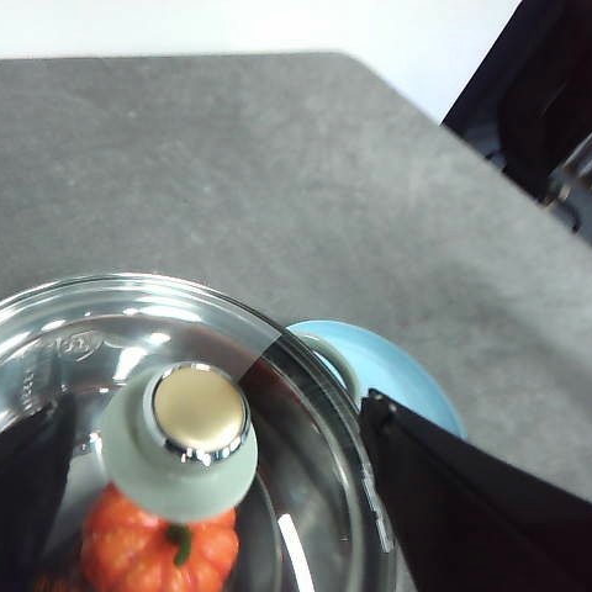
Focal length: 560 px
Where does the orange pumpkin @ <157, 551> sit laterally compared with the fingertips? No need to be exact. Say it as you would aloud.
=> Three centimetres to the left.
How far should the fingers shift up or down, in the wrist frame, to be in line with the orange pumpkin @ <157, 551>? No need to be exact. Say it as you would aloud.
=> Fourteen centimetres down.
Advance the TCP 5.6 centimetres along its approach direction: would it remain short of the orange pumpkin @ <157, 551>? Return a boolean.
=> True
